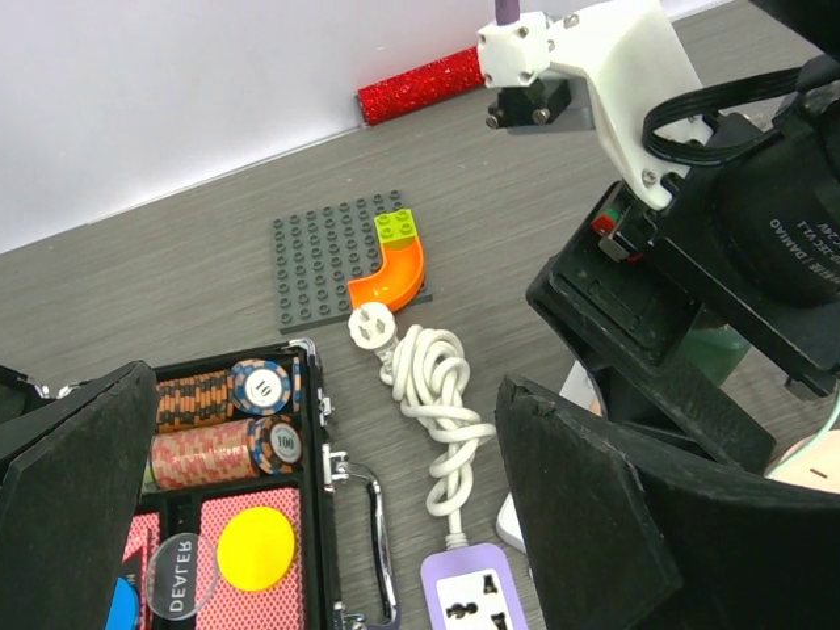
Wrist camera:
In pixel coordinates where y counts downward from the top row, which of the purple power strip or the white plug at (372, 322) has the smaller y value?
Answer: the white plug
Seen from the camera, to align the gripper with the purple power strip, should I move the gripper right or left?
Answer: right
If the photo is trimmed a little at a time from the top, which of the white plug or the purple power strip gets cut off first?
Answer: the white plug
